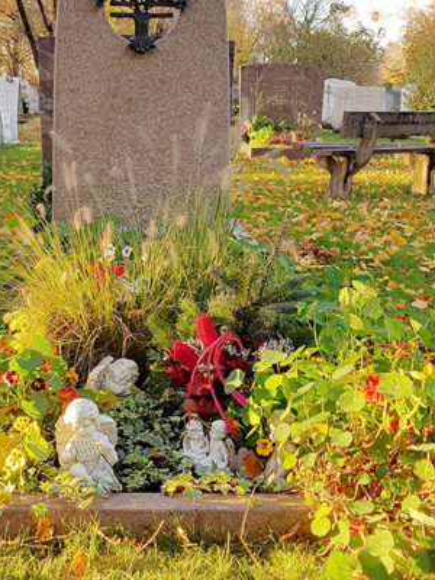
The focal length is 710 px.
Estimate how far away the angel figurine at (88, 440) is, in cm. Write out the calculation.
Opposite edges: (88, 399), (97, 493)
Real size: about 32.7 cm
Apparent size = sqrt((97 - 88)^2 + (493 - 399)^2) = 94 px
Distance from the camera = focal length * real size / apparent size = 710 * 32.7 / 94 = 247.0 cm
